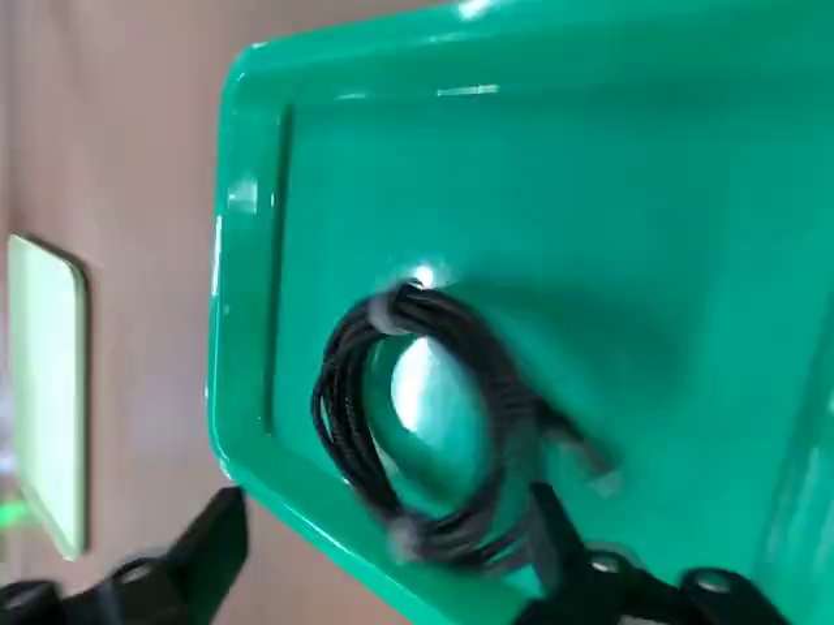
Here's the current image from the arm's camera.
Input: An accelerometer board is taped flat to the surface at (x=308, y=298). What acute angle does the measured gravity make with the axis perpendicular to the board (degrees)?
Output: 1
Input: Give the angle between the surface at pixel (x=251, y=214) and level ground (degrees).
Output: 68
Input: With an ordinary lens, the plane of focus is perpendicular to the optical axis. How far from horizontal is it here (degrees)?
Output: 40
